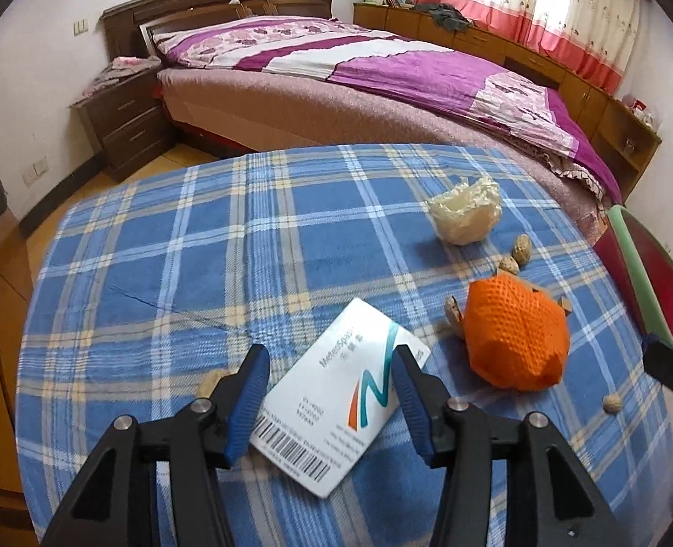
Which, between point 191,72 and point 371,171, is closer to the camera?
point 371,171

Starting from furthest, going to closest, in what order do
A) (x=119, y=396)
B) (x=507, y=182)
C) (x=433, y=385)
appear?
(x=507, y=182), (x=119, y=396), (x=433, y=385)

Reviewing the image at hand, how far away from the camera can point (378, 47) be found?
1.065 m

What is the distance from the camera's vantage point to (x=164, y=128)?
1.183 metres

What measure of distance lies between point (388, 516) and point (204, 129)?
139.8cm

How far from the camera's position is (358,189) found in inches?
9.14

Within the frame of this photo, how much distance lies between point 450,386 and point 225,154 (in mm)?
1310

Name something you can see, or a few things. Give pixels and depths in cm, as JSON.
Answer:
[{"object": "blue plaid tablecloth", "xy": [199, 259], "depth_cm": 17.7}, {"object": "bed", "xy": [383, 89], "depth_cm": 65.5}]

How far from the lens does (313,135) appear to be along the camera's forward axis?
2.595 ft

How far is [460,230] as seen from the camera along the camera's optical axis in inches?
7.07

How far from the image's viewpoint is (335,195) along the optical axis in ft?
0.737

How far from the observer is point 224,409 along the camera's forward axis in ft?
0.250

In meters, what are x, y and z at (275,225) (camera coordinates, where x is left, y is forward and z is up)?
(0.044, 0.200, 0.035)

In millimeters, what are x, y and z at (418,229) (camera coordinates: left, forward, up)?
(-63, 209, 34)

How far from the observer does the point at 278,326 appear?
154 mm

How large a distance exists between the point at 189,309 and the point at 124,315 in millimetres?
51

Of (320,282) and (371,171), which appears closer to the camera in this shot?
(320,282)

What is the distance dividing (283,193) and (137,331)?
0.152 meters
